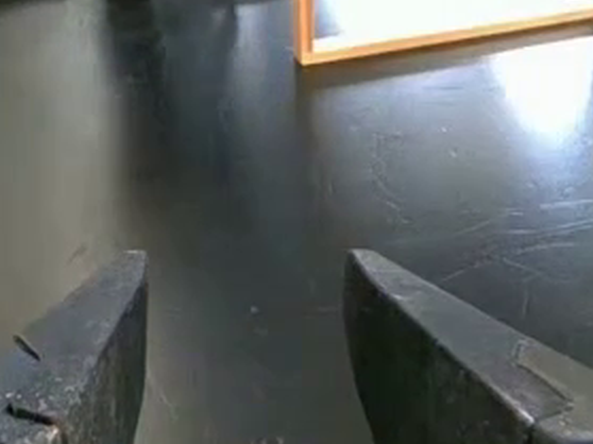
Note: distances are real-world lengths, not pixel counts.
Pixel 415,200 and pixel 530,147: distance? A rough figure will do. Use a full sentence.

The distance from pixel 415,200 to pixel 530,147 is 8 cm.

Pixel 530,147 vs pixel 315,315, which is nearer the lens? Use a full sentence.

From the camera's viewpoint, the closer of pixel 530,147 and pixel 315,315 is pixel 315,315.

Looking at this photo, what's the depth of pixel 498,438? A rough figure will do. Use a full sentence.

Pixel 498,438 appears at a camera distance of 7 cm.

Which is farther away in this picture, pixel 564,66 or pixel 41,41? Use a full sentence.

Of pixel 564,66 and pixel 41,41, the one with the larger depth is pixel 41,41.

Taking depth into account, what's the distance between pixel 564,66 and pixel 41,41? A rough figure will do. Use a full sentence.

The distance separating pixel 564,66 and pixel 41,41 is roughly 39 cm.

